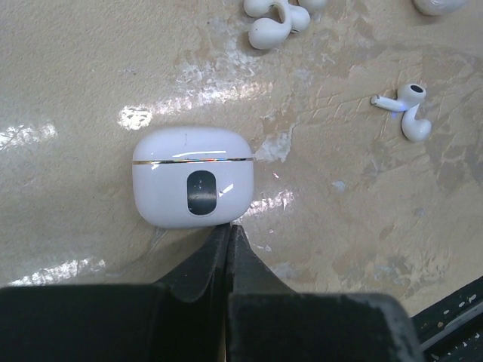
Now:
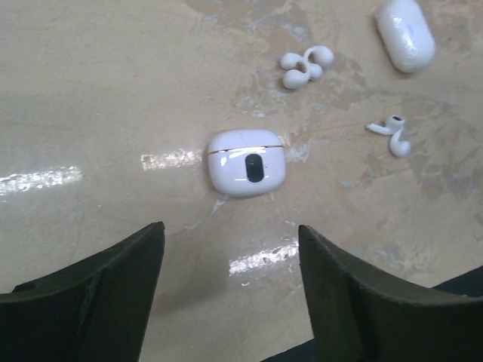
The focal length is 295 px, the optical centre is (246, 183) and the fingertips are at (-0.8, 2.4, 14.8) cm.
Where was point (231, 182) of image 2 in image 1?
[167, 214]
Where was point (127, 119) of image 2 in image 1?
out of view
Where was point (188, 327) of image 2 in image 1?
out of view
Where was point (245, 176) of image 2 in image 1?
[187, 207]
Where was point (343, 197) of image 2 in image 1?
[337, 204]
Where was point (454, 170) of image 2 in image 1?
[481, 150]
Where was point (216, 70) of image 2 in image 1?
[137, 22]
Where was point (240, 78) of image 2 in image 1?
[180, 34]
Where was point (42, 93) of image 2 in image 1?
out of view
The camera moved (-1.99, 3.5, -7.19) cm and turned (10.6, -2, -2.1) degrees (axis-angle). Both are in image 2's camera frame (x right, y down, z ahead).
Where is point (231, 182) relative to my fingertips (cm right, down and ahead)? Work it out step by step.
Match in image 1: (167, 214)
Lens distortion: small
Without the rotation = (167, 214) rotated by (-10.6, 2, 2.1) degrees = (173, 268)
Disparity in y = 268 − 182 = 86 px
Pixels from centre = 268 − 183 = 85 px
Depth = (focal length × move down − pixels from centre × move ahead) / disparity = (295 × 3.5 − 85 × (-7.19)) / 86 = (1032.5 − (-611.15)) / 86 = 1643.65 / 86 = 19.1 cm
Right of the camera = (x − centre x) × depth / focal length = (231 − 246) × 19.1 / 295 = -1.0 cm
Down from the camera = (y − centre y) × depth / focal length = (182 − 183) × 19.1 / 295 = -0.1 cm
Offset = (right, down, depth) − fingertips = (-1.0, -0.1, 19.1) − (-0.8, 2.4, 14.8) = (-0.2, -2.5, 4.3) cm
If I closed now, would that point be between the fingertips? no
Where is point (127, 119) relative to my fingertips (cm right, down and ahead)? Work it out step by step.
Match in image 1: out of view, so can't triangulate
Depth by eye ≈ 19.4 cm
Right of the camera = (x − centre x) × depth / focal length = (127 − 246) × 19.4 / 295 = -7.8 cm
Down from the camera = (y − centre y) × depth / focal length = (119 − 183) × 19.4 / 295 = -4.2 cm
Offset = (right, down, depth) − fingertips = (-7.8, -4.2, 19.4) − (-0.8, 2.4, 14.8) = (-7.0, -6.6, 4.6) cm
If I closed now, would that point be between the fingertips? no
